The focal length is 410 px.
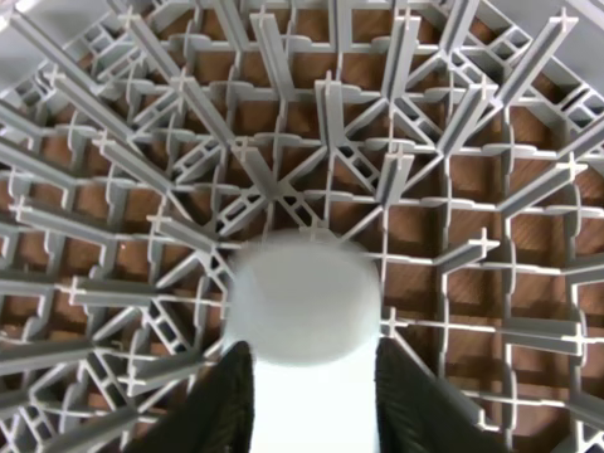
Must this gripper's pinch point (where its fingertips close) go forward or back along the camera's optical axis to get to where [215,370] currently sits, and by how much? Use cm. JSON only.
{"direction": "back", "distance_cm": 1.9}

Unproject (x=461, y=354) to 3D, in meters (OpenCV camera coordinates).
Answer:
(0.099, 0.080, 0.254)

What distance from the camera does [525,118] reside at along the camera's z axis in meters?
0.271

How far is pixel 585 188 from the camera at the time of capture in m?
0.262

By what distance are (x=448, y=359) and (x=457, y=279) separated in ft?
0.163

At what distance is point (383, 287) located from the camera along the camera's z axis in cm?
26.0

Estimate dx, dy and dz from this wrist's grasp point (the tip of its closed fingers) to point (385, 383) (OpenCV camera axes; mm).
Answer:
(16, -3, -13)

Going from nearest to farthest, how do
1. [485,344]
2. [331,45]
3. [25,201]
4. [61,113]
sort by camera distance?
[25,201] → [485,344] → [331,45] → [61,113]

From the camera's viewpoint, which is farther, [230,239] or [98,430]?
[230,239]

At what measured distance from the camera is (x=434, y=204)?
0.852 ft

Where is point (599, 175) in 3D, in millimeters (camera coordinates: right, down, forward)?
(194, -33, 263)

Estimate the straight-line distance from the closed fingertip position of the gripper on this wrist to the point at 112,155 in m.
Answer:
0.174

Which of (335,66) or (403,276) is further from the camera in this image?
(335,66)

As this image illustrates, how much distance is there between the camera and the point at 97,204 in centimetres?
29.6

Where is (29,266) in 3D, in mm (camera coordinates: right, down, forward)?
(-195, 28, 292)

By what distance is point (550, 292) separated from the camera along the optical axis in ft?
0.840

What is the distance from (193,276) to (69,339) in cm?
9.5

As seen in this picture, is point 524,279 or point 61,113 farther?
point 61,113

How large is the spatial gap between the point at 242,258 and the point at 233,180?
5.7 cm

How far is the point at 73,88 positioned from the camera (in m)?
0.233

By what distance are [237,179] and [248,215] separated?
30 millimetres

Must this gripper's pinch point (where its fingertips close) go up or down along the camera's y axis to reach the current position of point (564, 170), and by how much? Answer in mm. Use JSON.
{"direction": "up", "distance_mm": 60}

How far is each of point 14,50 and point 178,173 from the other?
151 mm

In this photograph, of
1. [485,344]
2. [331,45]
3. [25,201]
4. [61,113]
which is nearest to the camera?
[25,201]

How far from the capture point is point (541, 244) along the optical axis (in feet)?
0.845

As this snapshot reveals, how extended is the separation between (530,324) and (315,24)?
0.245 m

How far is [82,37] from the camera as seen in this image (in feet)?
1.018
